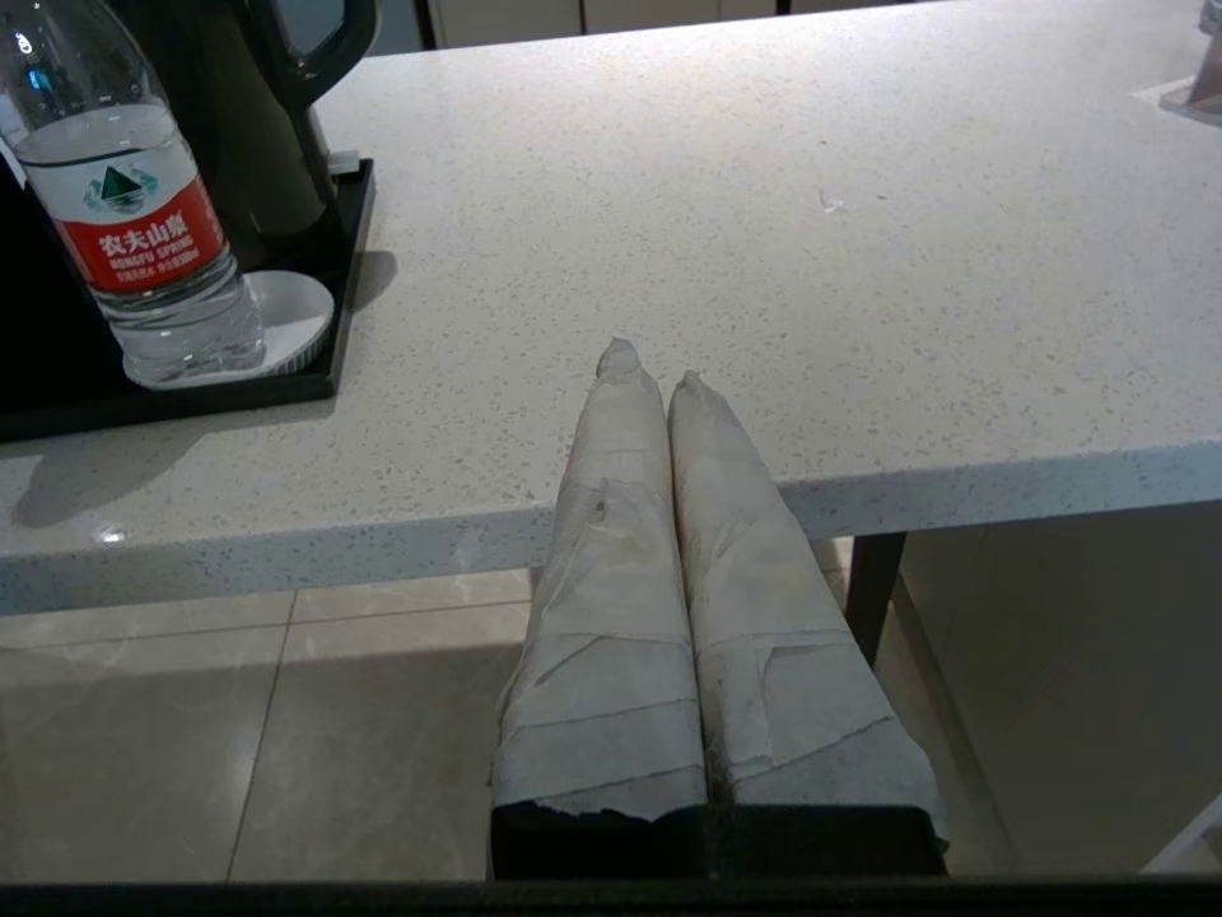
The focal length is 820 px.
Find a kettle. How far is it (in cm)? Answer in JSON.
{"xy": [248, 84], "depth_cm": 40.8}
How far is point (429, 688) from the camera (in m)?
1.278
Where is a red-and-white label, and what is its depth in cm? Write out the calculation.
Position in the image: (129, 205)
Opposite edges: (63, 239), (200, 181)
Apparent span = √((200 - 63)² + (239 - 181)²) = 149 px
True span ≈ 6.0 cm
Distance = focal length × true span / apparent span = 820 × 6.0 / 149 = 33.0 cm
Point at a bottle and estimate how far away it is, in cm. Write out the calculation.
Position in the image: (66, 84)
Opposite edges: (49, 215), (185, 143)
Apparent span = √((185 - 49)² + (215 - 143)²) = 154 px
True span ≈ 6.1 cm
Distance = focal length × true span / apparent span = 820 × 6.1 / 154 = 32.5 cm
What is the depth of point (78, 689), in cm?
133.0
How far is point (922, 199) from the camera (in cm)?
48.9
